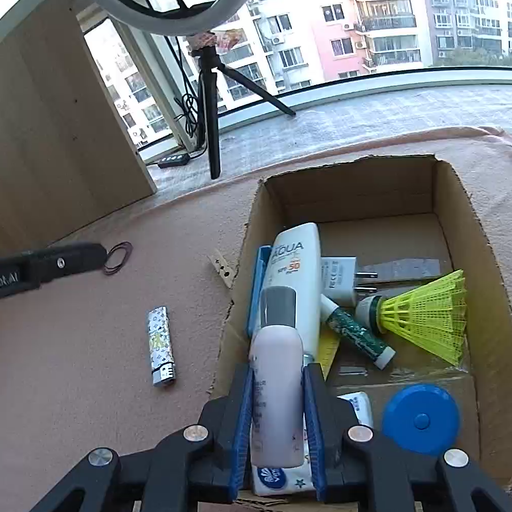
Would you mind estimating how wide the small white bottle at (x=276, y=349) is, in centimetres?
Roughly 1.7 centimetres

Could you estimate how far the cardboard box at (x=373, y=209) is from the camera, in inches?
Roughly 10.9 inches

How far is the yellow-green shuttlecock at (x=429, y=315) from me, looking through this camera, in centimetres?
Roughly 16.9 centimetres

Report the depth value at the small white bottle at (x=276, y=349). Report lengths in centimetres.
Roughly 11.3 centimetres

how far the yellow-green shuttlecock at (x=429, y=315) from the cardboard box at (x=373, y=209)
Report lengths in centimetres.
Roughly 14.0 centimetres

